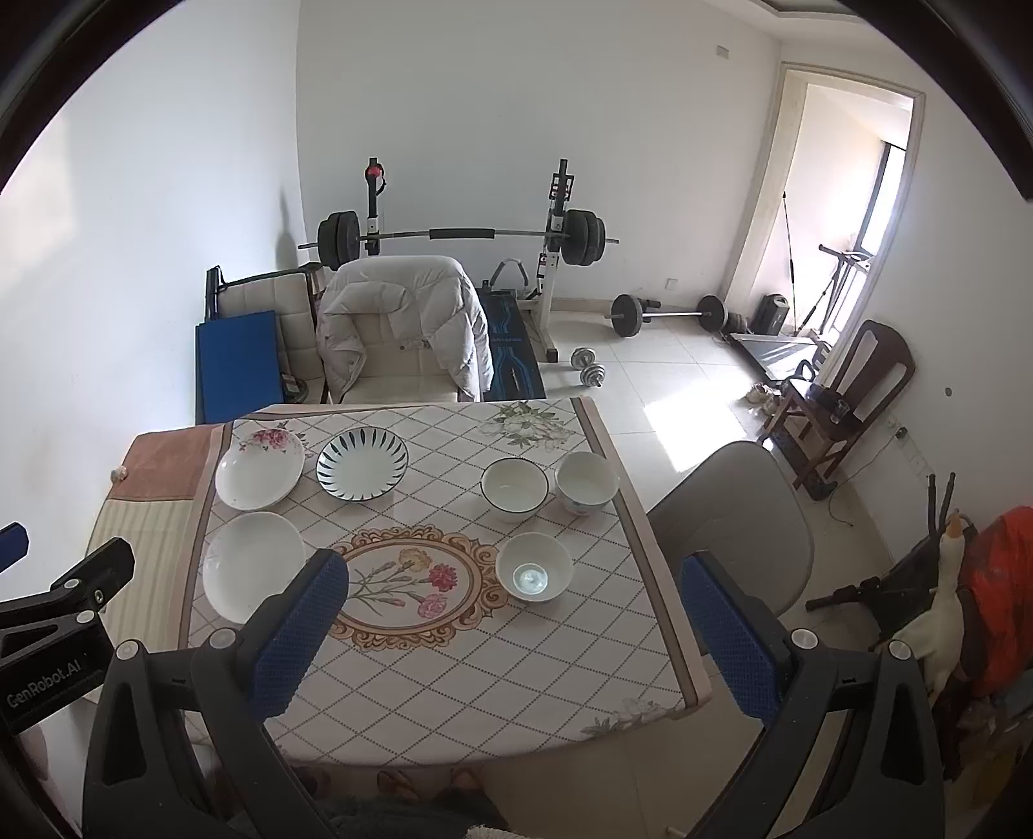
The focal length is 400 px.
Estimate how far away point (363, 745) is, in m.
0.390
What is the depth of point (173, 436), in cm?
70.9
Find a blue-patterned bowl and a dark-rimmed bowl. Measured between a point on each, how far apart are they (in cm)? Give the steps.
Blue-patterned bowl: at (586, 483), depth: about 71.9 cm
Dark-rimmed bowl: at (515, 488), depth: about 71.6 cm
Difference in the image plane: about 13.0 cm
Depth difference = 71.9 - 71.6 = 0.3 cm
Total distance = sqrt(difference in the image plane^2 + depth difference^2) = sqrt(13.0^2 + 0.3^2) = 13.0 cm
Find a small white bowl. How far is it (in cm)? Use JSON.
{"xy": [532, 566], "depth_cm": 59.4}
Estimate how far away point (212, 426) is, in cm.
74.2
